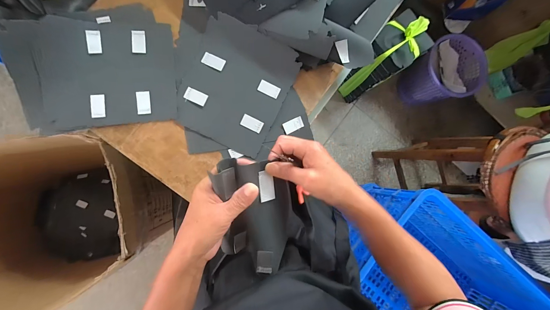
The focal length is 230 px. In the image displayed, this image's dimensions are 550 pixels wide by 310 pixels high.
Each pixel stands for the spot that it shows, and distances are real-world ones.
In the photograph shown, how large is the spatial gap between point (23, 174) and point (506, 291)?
1.711 m

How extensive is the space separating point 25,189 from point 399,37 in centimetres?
151.5

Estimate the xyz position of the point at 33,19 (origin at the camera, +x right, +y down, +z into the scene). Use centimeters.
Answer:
(-34.0, -19.0, 32.8)

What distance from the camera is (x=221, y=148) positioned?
39.0 cm

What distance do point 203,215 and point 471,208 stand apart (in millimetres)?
953

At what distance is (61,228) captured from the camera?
87.2 centimetres

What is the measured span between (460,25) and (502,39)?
465 millimetres

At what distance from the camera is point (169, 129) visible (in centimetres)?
38.2

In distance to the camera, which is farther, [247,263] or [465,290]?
[465,290]

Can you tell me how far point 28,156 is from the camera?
873 millimetres

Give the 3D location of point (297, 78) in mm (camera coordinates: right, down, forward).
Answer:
(41, -136, 417)

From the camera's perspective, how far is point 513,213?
63.1cm

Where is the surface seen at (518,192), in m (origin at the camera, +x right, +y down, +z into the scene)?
(0.646, 0.098, 0.618)

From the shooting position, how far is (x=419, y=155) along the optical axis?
3.095ft

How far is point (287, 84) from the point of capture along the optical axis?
40.7 cm

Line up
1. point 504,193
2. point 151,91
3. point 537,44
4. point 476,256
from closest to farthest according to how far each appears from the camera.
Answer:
point 151,91
point 504,193
point 476,256
point 537,44

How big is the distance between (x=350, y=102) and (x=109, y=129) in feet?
3.736

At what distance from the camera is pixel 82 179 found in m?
0.981

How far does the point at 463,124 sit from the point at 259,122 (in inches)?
56.08

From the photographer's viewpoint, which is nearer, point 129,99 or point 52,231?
point 129,99

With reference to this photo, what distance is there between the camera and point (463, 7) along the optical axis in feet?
3.459

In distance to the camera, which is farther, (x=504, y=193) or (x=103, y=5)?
(x=504, y=193)

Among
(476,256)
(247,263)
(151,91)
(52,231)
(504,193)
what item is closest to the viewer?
(247,263)
